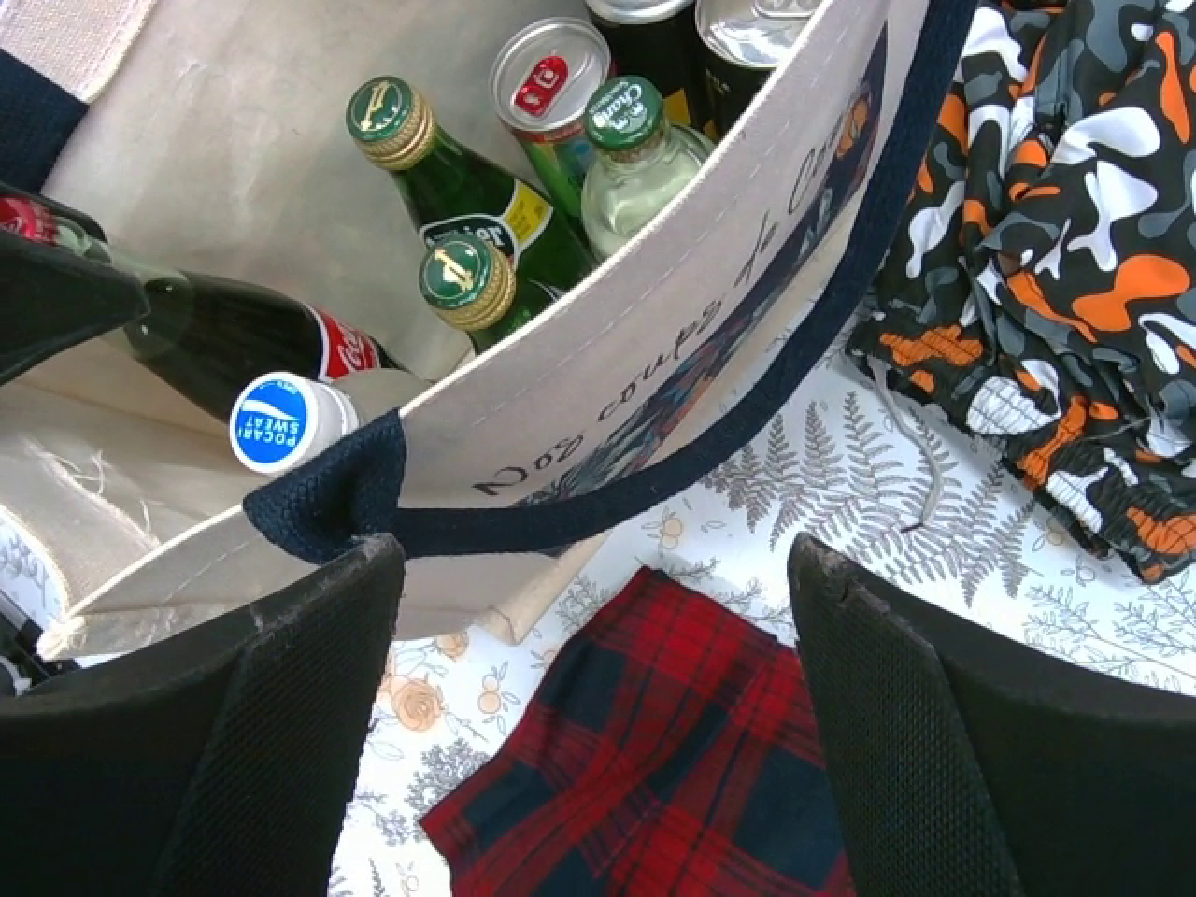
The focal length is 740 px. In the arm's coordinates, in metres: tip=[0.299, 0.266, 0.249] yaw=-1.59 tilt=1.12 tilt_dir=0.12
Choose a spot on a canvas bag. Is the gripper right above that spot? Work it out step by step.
Canvas bag: at (621, 374)
Where the gripper would land: (728, 597)
Offset right in the image ≈ -0.003 m
Offset up in the image ≈ 0.050 m
Image right, in the arm's axes = (cos(yaw), sin(yaw)) = (cos(-1.59), sin(-1.59)) = (-0.019, -1.000)
Image up, in the arm's axes = (-sin(yaw), cos(yaw)) = (1.000, -0.019)
Move = offset right · image right + offset up · image up = -0.003 · (-0.019, -1.000) + 0.050 · (1.000, -0.019) = (0.050, 0.002) m
Target = tip + move = (0.299, 0.266) + (0.050, 0.002) = (0.349, 0.268) m
Distance to move = √(0.050² + 0.002²) = 0.050 m
Lined up (within 0.02 m)? 0.050 ≥ 0.02, so no
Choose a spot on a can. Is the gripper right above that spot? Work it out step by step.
Can: at (554, 64)
Where the gripper would land: (728, 597)
Offset right in the image ≈ -0.044 m
Offset up in the image ≈ 0.203 m
Image right, in the arm's axes = (cos(yaw), sin(yaw)) = (cos(-1.59), sin(-1.59)) = (-0.019, -1.000)
Image up, in the arm's axes = (-sin(yaw), cos(yaw)) = (1.000, -0.019)
Move = offset right · image right + offset up · image up = -0.044 · (-0.019, -1.000) + 0.203 · (1.000, -0.019) = (0.204, 0.040) m
Target = tip + move = (0.299, 0.266) + (0.204, 0.040) = (0.503, 0.306) m
Distance to move = √(0.204² + 0.040²) = 0.208 m
Lined up (within 0.02 m)? 0.208 ≥ 0.02, so no
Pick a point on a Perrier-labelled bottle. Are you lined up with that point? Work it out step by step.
Perrier-labelled bottle: at (455, 191)
Where the gripper would land: (728, 597)
Offset right in the image ≈ -0.079 m
Offset up in the image ≈ 0.146 m
Image right, in the arm's axes = (cos(yaw), sin(yaw)) = (cos(-1.59), sin(-1.59)) = (-0.019, -1.000)
Image up, in the arm's axes = (-sin(yaw), cos(yaw)) = (1.000, -0.019)
Move = offset right · image right + offset up · image up = -0.079 · (-0.019, -1.000) + 0.146 · (1.000, -0.019) = (0.148, 0.076) m
Target = tip + move = (0.299, 0.266) + (0.148, 0.076) = (0.447, 0.342) m
Distance to move = √(0.148² + 0.076²) = 0.166 m
Lined up (within 0.02 m)? 0.166 ≥ 0.02, so no
